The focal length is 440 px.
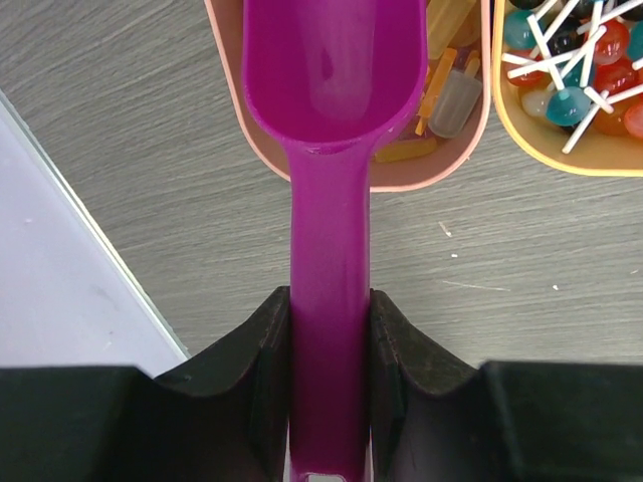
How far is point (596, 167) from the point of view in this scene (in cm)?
14.9

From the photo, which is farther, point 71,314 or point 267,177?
point 71,314

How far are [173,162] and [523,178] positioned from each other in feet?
0.65

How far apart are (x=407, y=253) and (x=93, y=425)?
0.744ft

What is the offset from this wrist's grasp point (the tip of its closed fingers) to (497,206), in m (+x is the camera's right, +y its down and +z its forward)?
(0.086, -0.036, 0.065)

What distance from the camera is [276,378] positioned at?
0.09 m

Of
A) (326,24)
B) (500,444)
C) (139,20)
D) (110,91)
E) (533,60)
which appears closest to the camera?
(500,444)

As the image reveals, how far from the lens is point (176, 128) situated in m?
0.25

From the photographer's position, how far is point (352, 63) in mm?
126

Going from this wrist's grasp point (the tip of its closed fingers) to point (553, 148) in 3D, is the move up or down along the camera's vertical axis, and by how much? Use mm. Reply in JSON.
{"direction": "up", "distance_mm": 53}

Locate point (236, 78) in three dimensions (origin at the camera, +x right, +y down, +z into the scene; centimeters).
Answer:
(-3.4, -6.6, 17.7)

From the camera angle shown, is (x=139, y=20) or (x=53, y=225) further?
(x=53, y=225)

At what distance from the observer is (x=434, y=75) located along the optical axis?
175mm

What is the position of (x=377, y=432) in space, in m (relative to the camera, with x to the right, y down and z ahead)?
(0.012, 0.040, 0.089)

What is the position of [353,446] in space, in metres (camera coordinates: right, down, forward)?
(0.008, 0.054, 0.114)

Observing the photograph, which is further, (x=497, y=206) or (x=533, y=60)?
(x=497, y=206)

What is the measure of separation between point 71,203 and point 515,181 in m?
0.31

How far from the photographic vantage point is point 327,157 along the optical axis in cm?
12.0

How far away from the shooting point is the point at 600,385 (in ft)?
0.11

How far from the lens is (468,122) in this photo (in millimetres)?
176

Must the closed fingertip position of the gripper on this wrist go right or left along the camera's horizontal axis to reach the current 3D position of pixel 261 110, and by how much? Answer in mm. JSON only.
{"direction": "left", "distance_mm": 19}

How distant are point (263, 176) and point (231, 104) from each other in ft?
0.14

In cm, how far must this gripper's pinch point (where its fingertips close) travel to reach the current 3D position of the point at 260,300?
17.0

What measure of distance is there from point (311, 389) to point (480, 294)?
0.16 m

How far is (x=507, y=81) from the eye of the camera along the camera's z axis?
167 millimetres

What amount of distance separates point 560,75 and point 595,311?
138 millimetres

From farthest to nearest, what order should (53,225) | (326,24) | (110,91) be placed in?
(53,225), (110,91), (326,24)
